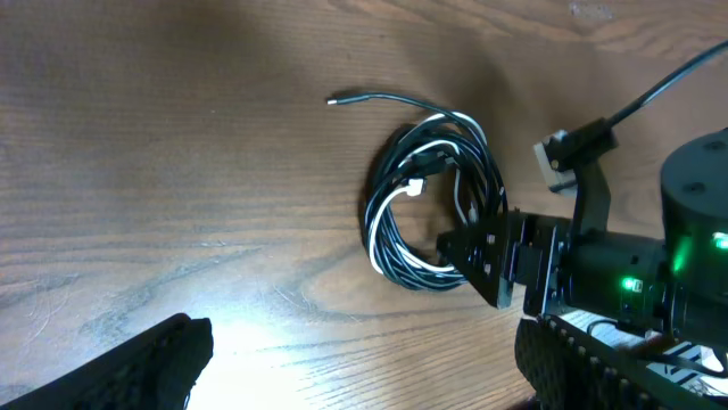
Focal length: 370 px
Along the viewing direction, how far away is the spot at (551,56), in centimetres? 41.4 centimetres.
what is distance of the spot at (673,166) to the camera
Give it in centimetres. 17.4 centimetres.
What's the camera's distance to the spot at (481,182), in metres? 0.340 metres.
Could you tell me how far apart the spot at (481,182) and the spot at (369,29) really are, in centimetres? 16.7 centimetres.
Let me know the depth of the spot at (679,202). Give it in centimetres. 16.3 centimetres.
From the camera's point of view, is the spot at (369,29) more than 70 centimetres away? No.
